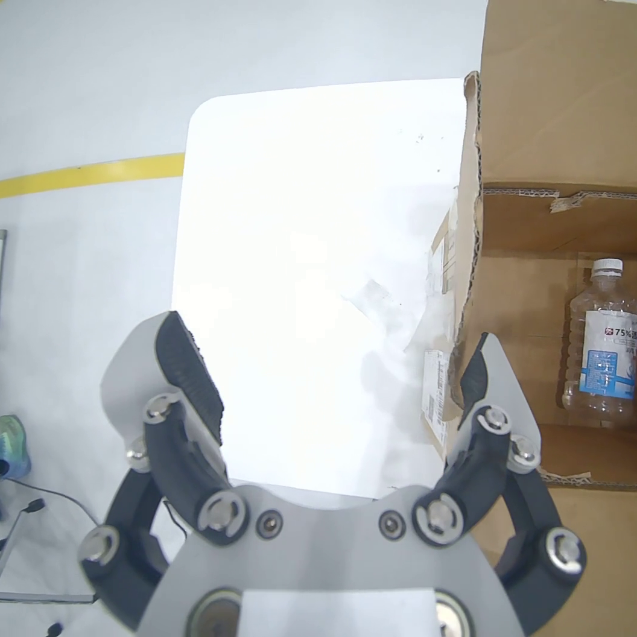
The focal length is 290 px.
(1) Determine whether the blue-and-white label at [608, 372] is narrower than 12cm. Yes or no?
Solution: Yes.
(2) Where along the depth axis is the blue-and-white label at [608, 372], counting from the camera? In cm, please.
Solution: 29.2cm.
